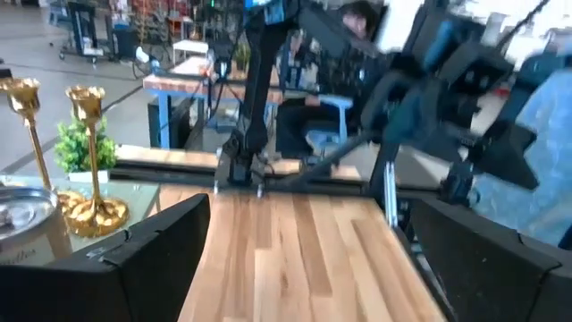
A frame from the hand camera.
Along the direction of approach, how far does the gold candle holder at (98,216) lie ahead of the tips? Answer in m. Approximately 0.214 m.
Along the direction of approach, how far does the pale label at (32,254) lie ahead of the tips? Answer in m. Approximately 0.085 m.
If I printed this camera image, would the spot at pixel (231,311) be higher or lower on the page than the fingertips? The spot at pixel (231,311) is lower in the camera image.
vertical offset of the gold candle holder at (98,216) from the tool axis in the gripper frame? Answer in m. Go 0.127 m down.
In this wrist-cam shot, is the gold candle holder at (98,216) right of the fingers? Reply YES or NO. NO
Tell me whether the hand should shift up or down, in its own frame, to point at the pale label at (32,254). The gripper should go down.
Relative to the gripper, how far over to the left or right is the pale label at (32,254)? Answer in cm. Roughly 20.6 cm left.
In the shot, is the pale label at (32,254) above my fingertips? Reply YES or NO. NO.
